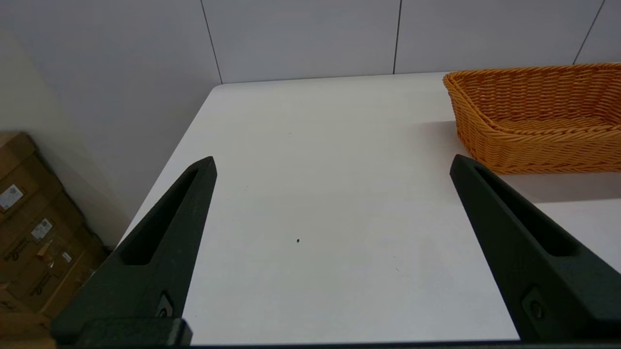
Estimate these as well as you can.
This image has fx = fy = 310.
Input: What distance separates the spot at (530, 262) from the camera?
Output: 7.9 centimeters
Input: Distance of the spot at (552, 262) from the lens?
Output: 7.3 centimeters
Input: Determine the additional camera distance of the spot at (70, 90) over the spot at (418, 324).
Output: 41.2 centimeters
